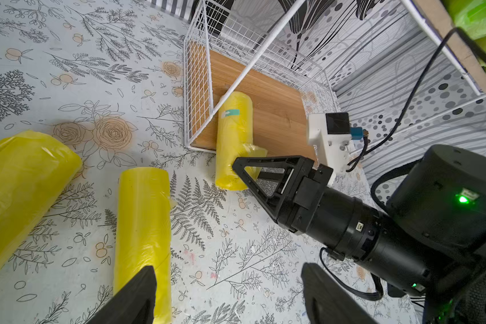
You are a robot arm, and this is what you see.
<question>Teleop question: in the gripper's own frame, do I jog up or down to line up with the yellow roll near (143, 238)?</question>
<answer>down</answer>
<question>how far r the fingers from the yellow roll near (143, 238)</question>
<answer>roughly 11.3 cm</answer>
